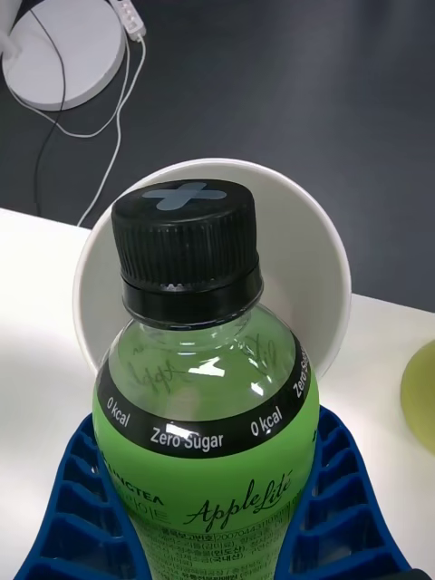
Q: The point at x=379, y=230 — depth, in centimeters? Answer in JSON.
A: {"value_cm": 117.8}
Q: Say how far the point at x=379, y=230 is from the plastic bottle at x=208, y=407. (Unit: centimeters) Answer in JSON.
A: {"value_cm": 124.1}
Q: The point at x=377, y=438 or the point at x=388, y=242, which one's closer? Answer in JSON.
A: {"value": "point at x=377, y=438"}
Q: I want to know how far the plastic bottle at x=208, y=407 is from the camera. (Unit: centimeters) Answer in JSON.
A: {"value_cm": 8.9}
Q: Looking at this photo, is the point at x=402, y=238 or the point at x=61, y=200 farther from where the picture was taken? Answer in JSON.
A: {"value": "point at x=61, y=200"}
Q: Say the depth of the point at x=175, y=104. (Unit: centimeters) Answer in JSON.
A: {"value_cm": 141.8}
Q: How far is the point at x=265, y=21 from where the picture was taken, in centimeters? Answer in JSON.
A: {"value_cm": 144.4}
Q: Can you estimate how far the point at x=61, y=200 is from the point at x=175, y=104, in centimeters? Answer in JSON.
A: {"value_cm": 59.4}
